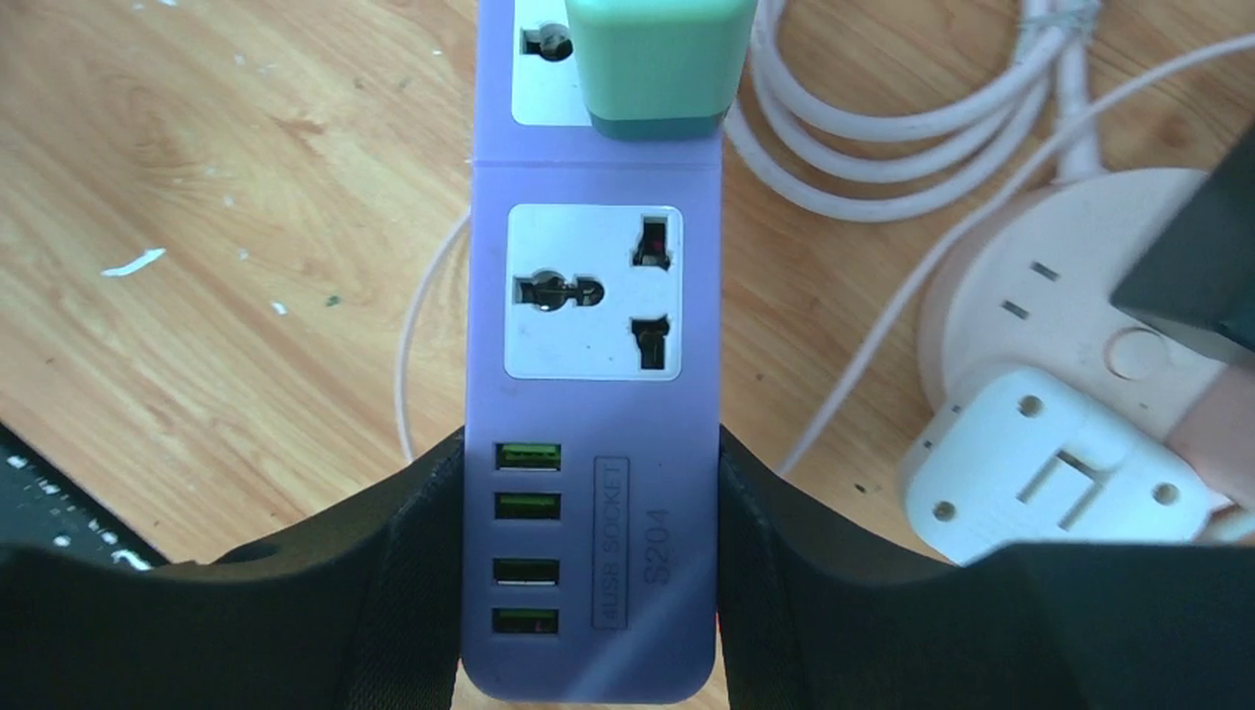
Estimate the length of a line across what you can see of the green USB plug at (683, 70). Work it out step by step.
Real size ≈ 2.5 cm
Opposite edges: (579, 70), (742, 70)
Size in pixels = 742 - 579 = 163 px
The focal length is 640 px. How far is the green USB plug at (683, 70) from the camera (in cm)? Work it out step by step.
Depth = focal length · real size / size in pixels = 640 · 2.5 / 163 = 9.8 cm
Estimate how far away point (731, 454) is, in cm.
11.7
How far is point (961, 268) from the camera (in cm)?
18.7
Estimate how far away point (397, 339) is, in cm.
24.9
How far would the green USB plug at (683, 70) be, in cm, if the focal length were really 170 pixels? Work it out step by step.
Depth = focal length · real size / size in pixels = 170 · 2.5 / 163 = 2.6 cm
